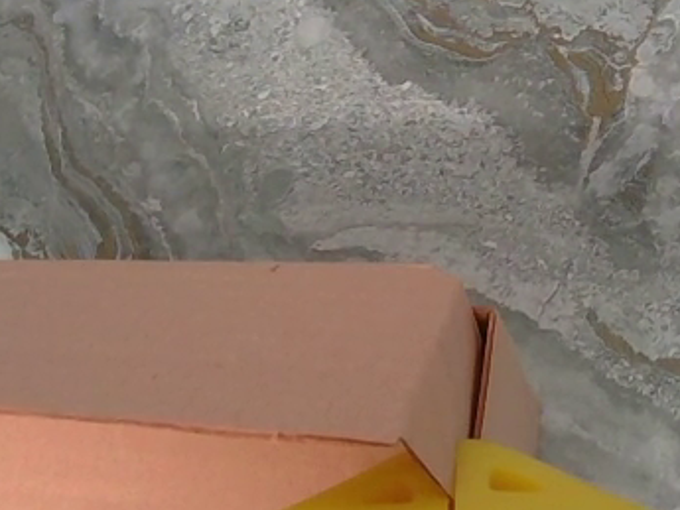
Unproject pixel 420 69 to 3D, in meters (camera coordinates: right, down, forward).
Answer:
(0.025, -0.058, 0.235)

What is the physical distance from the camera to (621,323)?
0.641 feet

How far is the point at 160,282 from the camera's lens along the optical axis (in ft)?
0.393

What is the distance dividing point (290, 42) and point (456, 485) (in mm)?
198

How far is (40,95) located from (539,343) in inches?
7.52

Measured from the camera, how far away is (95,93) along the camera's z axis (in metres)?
0.271

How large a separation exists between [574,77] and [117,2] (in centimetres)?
16.5

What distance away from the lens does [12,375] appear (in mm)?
104

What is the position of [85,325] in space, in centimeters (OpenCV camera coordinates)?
(-3.4, 0.9, 11.2)

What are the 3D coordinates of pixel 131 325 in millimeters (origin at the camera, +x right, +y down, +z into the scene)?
(-28, 9, 109)

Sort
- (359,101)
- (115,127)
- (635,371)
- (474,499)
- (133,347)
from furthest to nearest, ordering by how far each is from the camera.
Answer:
(115,127) → (359,101) → (635,371) → (133,347) → (474,499)

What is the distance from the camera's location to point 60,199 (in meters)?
0.262

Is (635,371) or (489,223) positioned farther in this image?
(489,223)

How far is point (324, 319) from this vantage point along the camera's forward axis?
0.102 meters

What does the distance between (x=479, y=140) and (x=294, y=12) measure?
0.265 feet

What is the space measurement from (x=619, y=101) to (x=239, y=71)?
122 millimetres

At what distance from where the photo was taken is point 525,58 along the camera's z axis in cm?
22.5

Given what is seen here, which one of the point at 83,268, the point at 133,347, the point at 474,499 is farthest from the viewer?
the point at 83,268

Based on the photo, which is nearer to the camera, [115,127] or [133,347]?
[133,347]

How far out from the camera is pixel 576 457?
19.0cm

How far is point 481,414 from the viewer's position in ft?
0.337

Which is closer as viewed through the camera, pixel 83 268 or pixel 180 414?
pixel 180 414

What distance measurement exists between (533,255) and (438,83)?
0.062 meters
